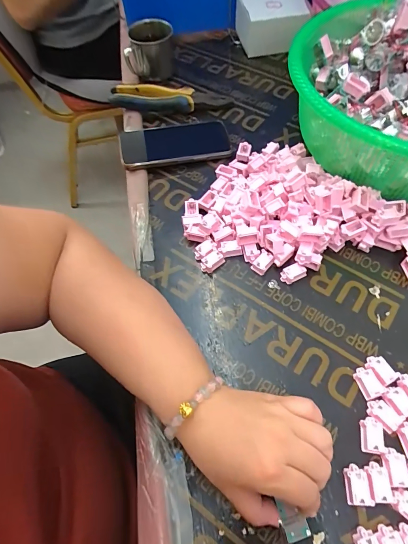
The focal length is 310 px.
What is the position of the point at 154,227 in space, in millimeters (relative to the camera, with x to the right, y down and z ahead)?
(-65, -59, 423)

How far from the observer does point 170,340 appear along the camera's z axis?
288mm

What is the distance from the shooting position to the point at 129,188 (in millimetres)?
447

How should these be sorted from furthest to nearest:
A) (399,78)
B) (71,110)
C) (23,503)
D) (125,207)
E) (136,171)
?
1. (125,207)
2. (71,110)
3. (136,171)
4. (399,78)
5. (23,503)

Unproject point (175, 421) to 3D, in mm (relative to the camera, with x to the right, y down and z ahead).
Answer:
(-24, 126, 260)

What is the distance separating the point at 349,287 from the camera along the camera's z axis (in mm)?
361

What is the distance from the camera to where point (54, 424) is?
292mm

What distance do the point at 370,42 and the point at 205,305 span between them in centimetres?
36.3

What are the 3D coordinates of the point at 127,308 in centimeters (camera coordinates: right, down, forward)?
(-7.1, 3.5, 29.6)

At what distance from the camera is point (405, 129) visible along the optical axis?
1.114ft

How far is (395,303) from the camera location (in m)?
0.35

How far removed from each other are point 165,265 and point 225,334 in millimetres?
117

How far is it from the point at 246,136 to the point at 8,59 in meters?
0.87

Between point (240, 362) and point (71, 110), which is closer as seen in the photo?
point (240, 362)

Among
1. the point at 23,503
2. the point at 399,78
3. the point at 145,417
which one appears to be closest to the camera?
the point at 23,503

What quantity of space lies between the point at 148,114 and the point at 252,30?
24.6 centimetres

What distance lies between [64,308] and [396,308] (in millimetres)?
353

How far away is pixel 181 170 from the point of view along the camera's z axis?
1.542ft

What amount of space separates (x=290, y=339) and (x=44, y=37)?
3.408ft

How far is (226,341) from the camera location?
339 mm

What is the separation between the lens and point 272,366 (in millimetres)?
323

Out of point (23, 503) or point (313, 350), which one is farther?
point (313, 350)

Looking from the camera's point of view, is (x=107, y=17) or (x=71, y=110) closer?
(x=107, y=17)
